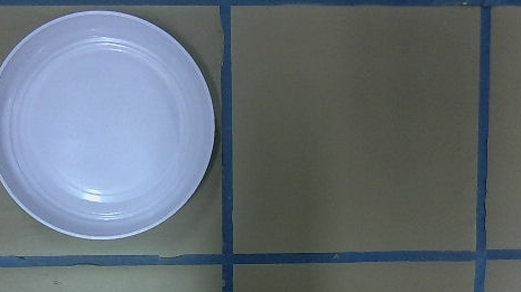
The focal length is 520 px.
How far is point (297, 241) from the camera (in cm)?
49.3
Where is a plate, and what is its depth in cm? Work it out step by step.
Pixel: (102, 120)
Opposite edges: (100, 11), (100, 238)
Span in pixels = 238 - 11 = 227 px
Real span ≈ 19.9 cm
Distance = focal length * real span / span in pixels = 520 * 19.9 / 227 = 45.6 cm
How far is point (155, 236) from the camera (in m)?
0.49
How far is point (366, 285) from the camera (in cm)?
49.7
